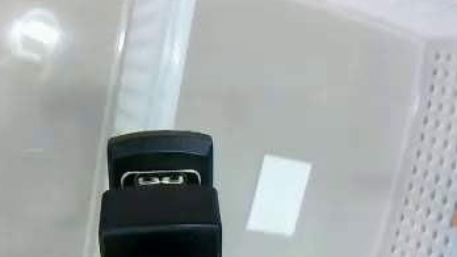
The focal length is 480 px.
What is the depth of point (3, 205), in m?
0.276
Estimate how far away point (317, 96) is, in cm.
29.3
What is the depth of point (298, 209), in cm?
31.2
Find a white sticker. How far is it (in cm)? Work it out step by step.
Pixel: (282, 180)
Edges: (270, 232), (288, 158)
Size in the image = √((288 - 270)² + (232 - 158)²) = 76 px
True size ≈ 5.1 cm
Depth = focal length × true size / size in the image = 480 × 5.1 / 76 = 32.2 cm
